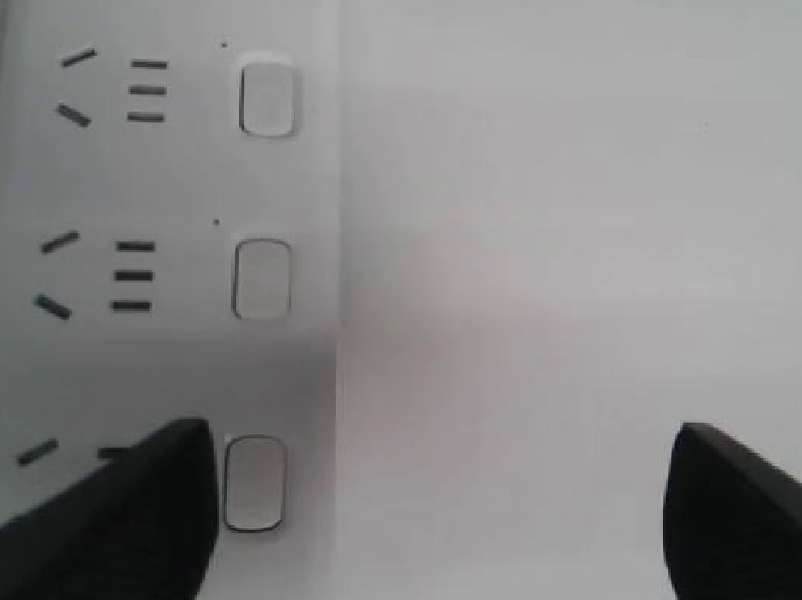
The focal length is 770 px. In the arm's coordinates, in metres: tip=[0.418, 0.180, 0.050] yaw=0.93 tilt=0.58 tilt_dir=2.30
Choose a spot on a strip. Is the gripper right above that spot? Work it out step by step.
Strip: pixel (50, 446)
Spot straight below the gripper: (398, 498)
Error right in the picture ≈ -0.069 m
Error up in the picture ≈ 0.011 m
Picture right, in the arm's axes = (cos(yaw), sin(yaw)) = (cos(0.93), sin(0.93)) = (0.598, 0.802)
Picture up, in the arm's axes = (-sin(yaw), cos(yaw)) = (-0.802, 0.598)
Move = error right · picture right + error up · picture up = -0.069 · (0.598, 0.802) + 0.011 · (-0.802, 0.598) = (-0.050, -0.049) m
Target = tip + move = (0.418, 0.180) + (-0.050, -0.049) = (0.368, 0.131) m
Distance to move = √((-0.050)² + (-0.049)²) = 0.070 m
Lined up (within 0.02 m)? 0.070 ≥ 0.02, so no
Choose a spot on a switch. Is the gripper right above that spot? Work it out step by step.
Switch: pixel (269, 82)
Spot straight below the gripper: (398, 498)
Error right in the picture ≈ -0.033 m
Error up in the picture ≈ 0.091 m
Picture right, in the arm's axes = (cos(yaw), sin(yaw)) = (cos(0.93), sin(0.93)) = (0.598, 0.802)
Picture up, in the arm's axes = (-sin(yaw), cos(yaw)) = (-0.802, 0.598)
Move = error right · picture right + error up · picture up = -0.033 · (0.598, 0.802) + 0.091 · (-0.802, 0.598) = (-0.093, 0.028) m
Target = tip + move = (0.418, 0.180) + (-0.093, 0.028) = (0.325, 0.208) m
Distance to move = √((-0.093)² + 0.028²) = 0.097 m
Lined up (within 0.02 m)? 0.097 ≥ 0.02, so no
